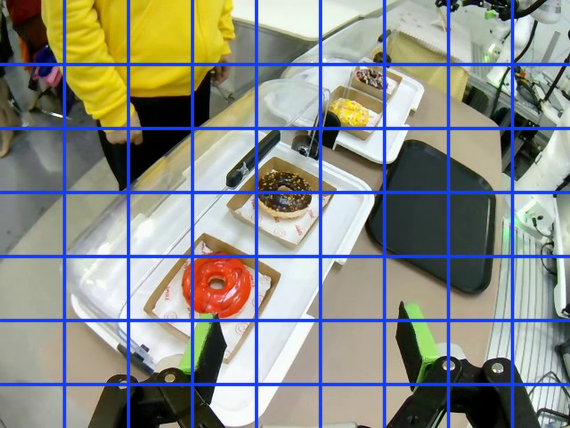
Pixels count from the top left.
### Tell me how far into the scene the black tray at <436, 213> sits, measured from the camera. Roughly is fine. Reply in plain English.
The picture puts the black tray at <436, 213> at a depth of 596 millimetres.

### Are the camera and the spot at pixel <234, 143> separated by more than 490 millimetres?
nope

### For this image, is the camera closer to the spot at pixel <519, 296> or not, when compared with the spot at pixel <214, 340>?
nope

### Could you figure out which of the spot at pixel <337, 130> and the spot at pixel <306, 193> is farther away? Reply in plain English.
Depth comparison of the spot at pixel <337, 130> and the spot at pixel <306, 193>: the farther is the spot at pixel <337, 130>.

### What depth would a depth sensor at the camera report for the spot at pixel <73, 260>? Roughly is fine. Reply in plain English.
The distance from the camera to the spot at pixel <73, 260> is 262 millimetres.

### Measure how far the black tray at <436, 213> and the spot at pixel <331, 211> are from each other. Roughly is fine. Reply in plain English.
The black tray at <436, 213> and the spot at pixel <331, 211> sit about 228 millimetres from each other.

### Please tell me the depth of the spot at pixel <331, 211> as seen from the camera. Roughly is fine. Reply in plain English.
From where the picture was taken, the spot at pixel <331, 211> is about 551 millimetres away.

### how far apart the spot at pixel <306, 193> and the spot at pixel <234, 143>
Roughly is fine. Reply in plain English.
Between the spot at pixel <306, 193> and the spot at pixel <234, 143>, the distance is 206 millimetres.

